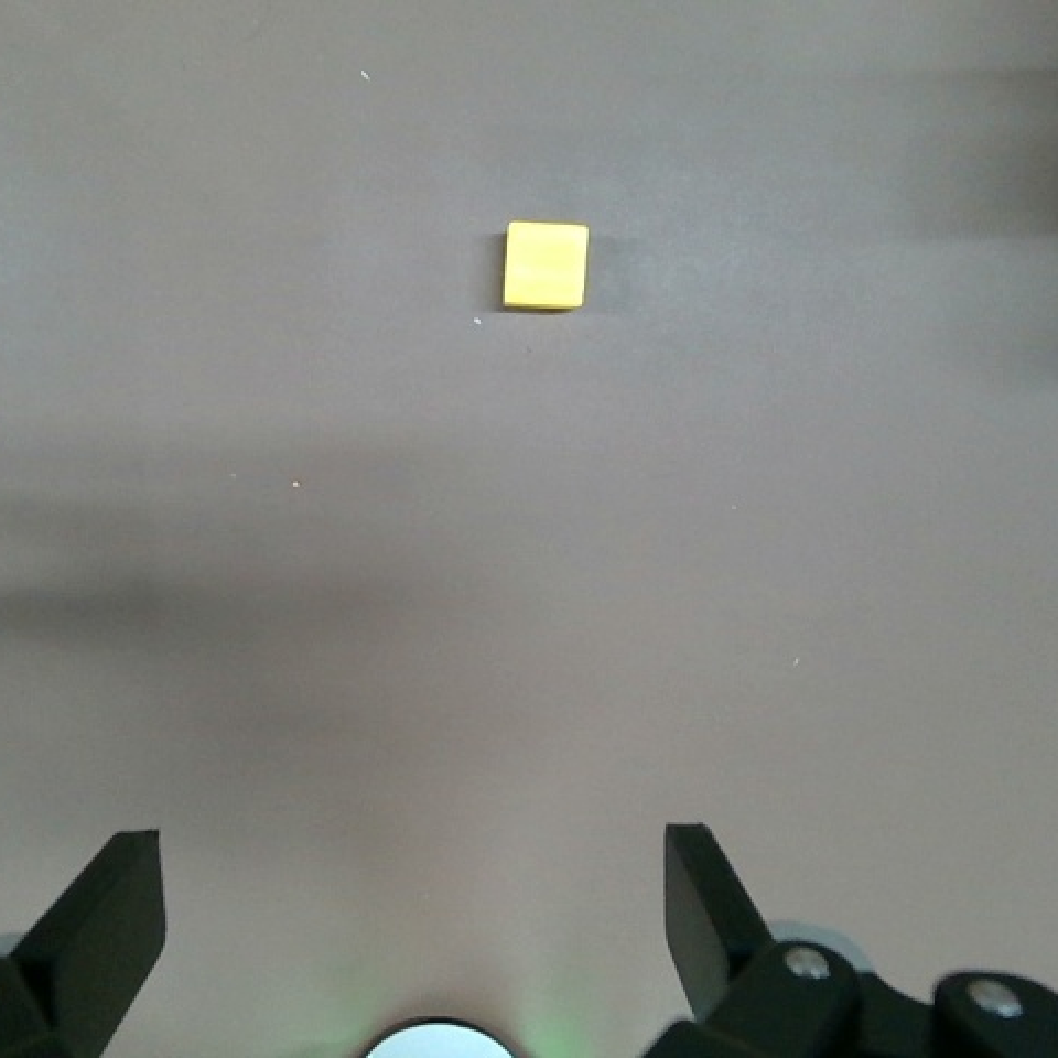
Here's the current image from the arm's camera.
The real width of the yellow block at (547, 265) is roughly 0.053m.
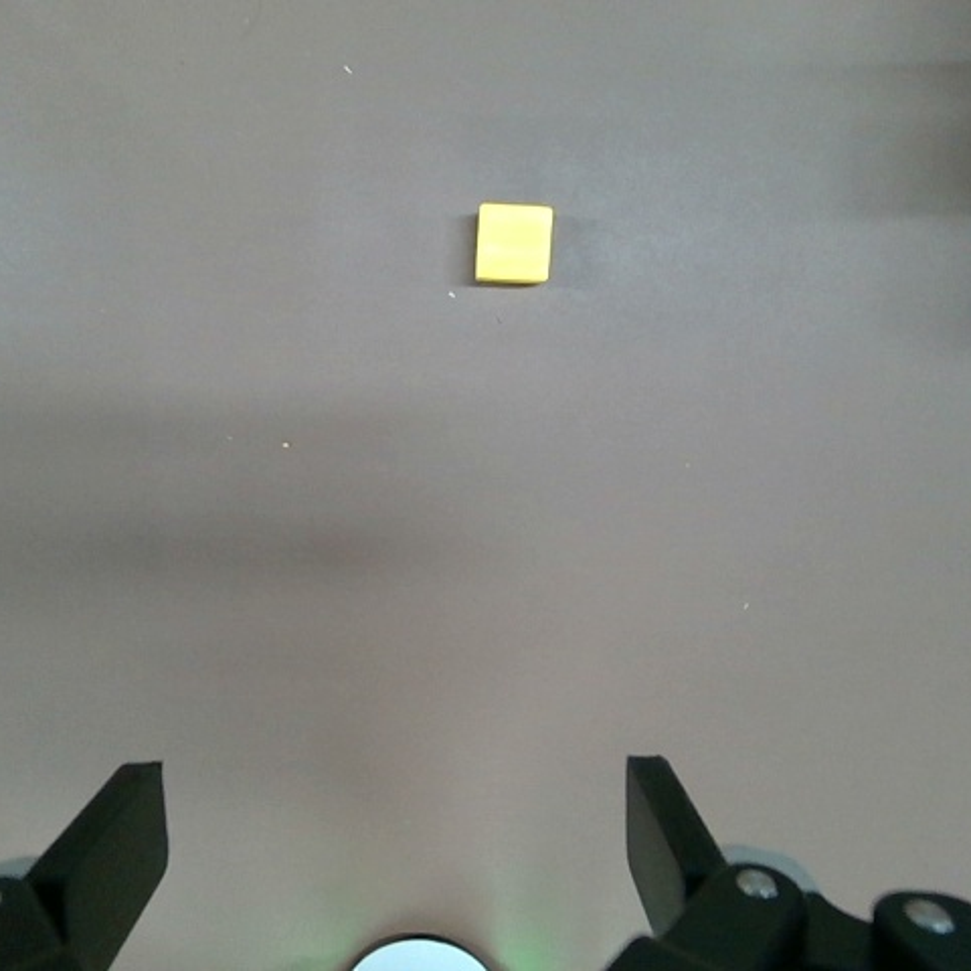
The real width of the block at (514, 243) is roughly 0.052m.
